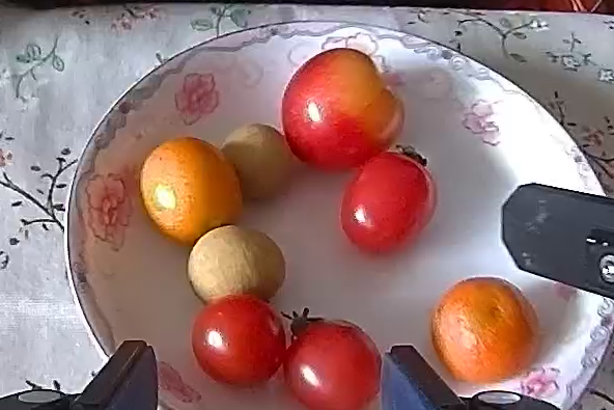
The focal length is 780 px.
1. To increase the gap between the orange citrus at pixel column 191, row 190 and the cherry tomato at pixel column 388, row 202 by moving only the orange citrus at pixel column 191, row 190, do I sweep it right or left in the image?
left
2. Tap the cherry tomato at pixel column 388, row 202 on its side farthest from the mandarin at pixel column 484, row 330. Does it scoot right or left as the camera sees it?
right
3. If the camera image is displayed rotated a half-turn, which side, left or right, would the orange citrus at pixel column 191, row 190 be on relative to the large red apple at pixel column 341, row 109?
right
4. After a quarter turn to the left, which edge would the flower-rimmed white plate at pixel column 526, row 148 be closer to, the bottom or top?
top
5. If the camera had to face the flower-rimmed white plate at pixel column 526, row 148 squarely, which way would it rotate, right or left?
right
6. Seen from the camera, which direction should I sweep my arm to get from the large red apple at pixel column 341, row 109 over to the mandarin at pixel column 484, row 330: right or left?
right
